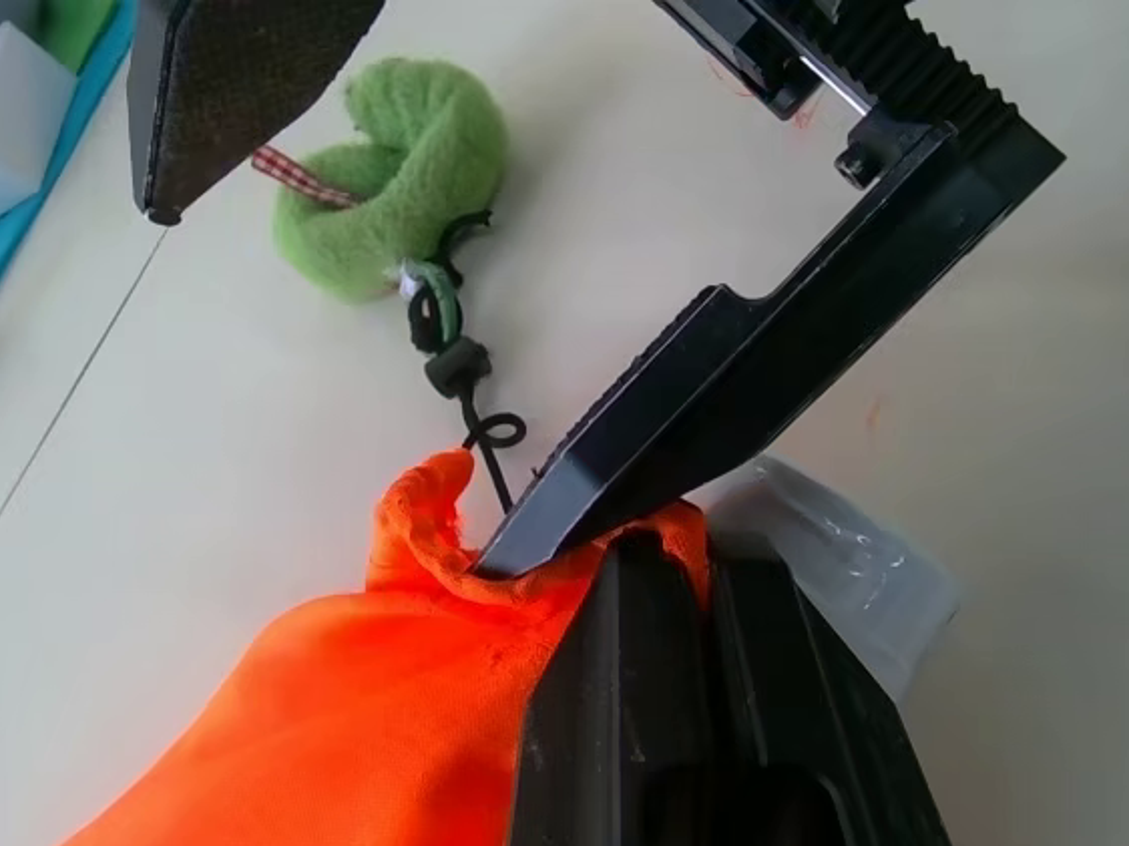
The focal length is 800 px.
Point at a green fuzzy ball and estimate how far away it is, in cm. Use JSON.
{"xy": [430, 165], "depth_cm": 19.4}
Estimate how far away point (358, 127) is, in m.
0.21
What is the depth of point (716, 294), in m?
0.08
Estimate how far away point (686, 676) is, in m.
0.07
